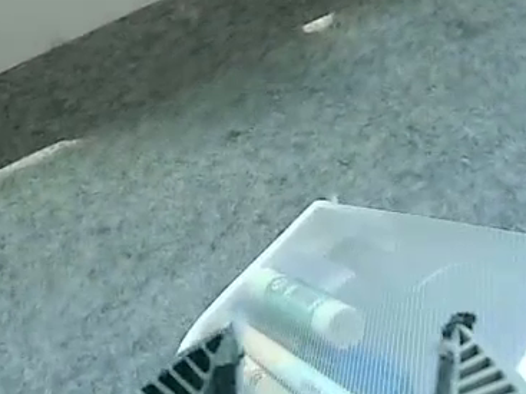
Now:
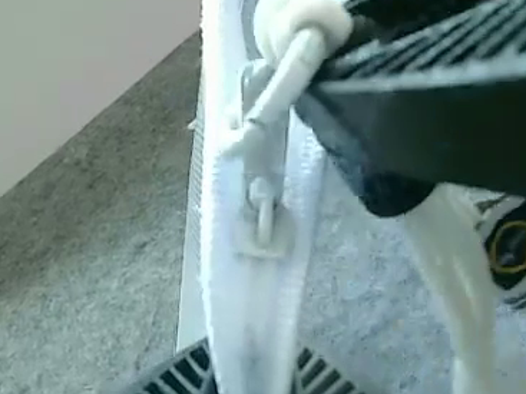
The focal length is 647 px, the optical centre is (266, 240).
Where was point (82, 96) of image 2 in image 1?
out of view
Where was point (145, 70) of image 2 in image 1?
out of view
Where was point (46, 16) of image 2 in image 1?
out of view
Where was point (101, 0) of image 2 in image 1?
out of view
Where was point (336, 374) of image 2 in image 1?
on the gripper
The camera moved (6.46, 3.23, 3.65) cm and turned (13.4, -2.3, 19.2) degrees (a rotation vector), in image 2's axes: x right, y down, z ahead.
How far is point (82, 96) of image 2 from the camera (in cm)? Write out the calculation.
Same point in image 1: out of view, so can't triangulate
Depth by eye ≈ 48.2 cm
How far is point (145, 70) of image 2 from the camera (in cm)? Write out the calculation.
Same point in image 1: out of view, so can't triangulate
Depth by eye ≈ 50.4 cm
